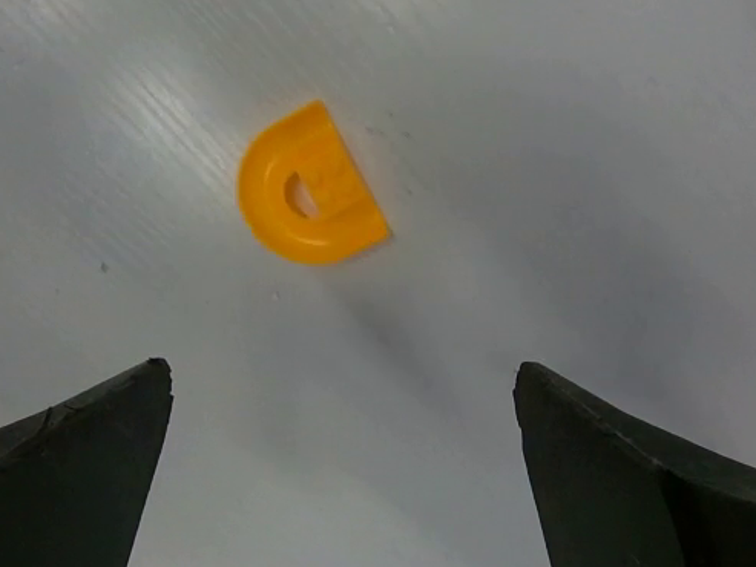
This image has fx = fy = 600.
The estimated width of the small orange curved lego at (299, 157) is 1.5 inches.
The small orange curved lego at (299, 157) is at a depth of 7.4 inches.
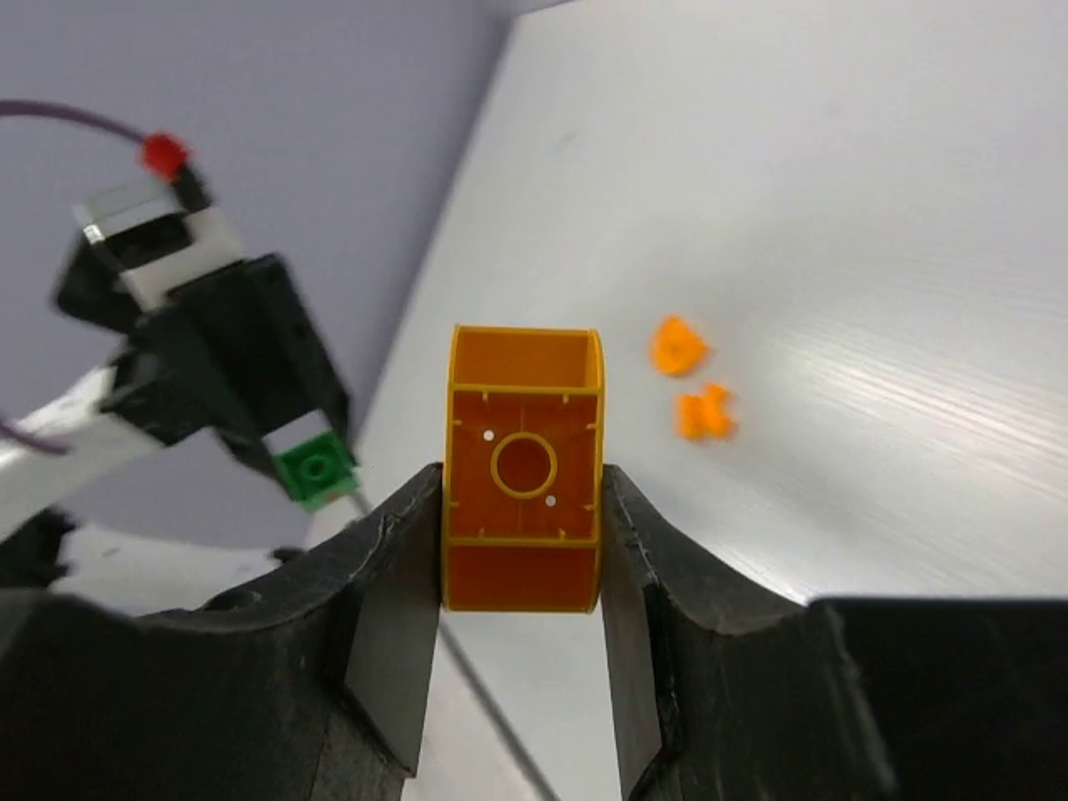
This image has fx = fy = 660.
The estimated width of the green blocky plastic brick at (317, 471) is 1.4 inches.
The green blocky plastic brick at (317, 471) is at a depth of 13.6 inches.
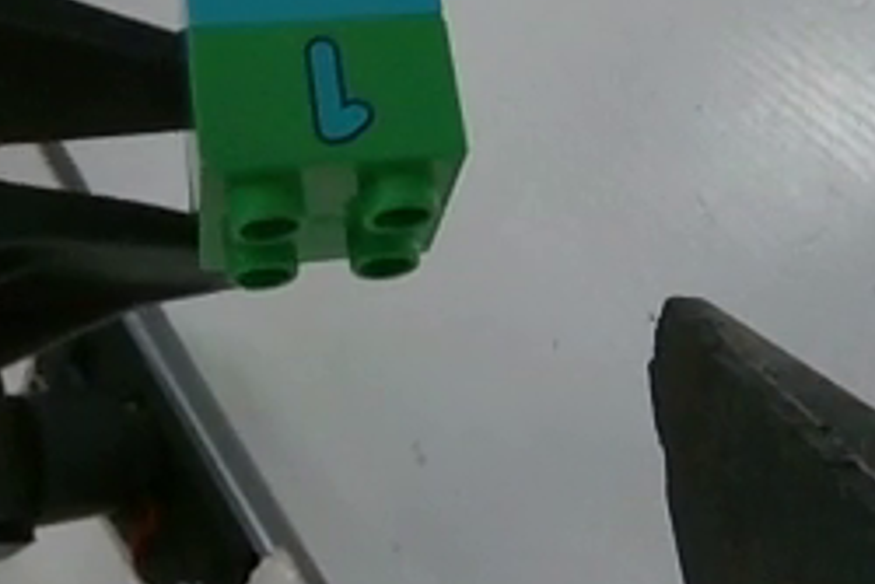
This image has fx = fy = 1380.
The estimated width of the green lego at (334, 141) is 1.2 inches.
The green lego at (334, 141) is at a depth of 6.3 inches.
